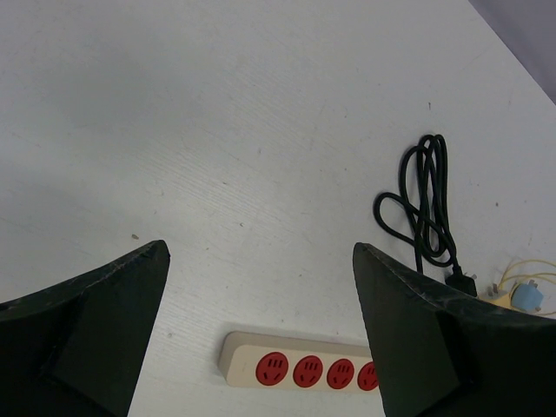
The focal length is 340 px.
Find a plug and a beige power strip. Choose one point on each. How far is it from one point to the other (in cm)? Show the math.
Plug: at (458, 281), depth ~ 48.2 cm
Beige power strip: at (255, 360), depth ~ 34.8 cm
Gap across the image ~ 28.7 cm
Depth gap = 48.2 - 34.8 = 13.4 cm
Straight-line distance = sqrt(gap across the image**2 + depth gap**2) = sqrt(28.7**2 + 13.4**2) = 31.7 cm
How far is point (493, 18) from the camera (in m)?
0.505
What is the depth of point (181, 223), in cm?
34.1
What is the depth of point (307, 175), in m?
0.395
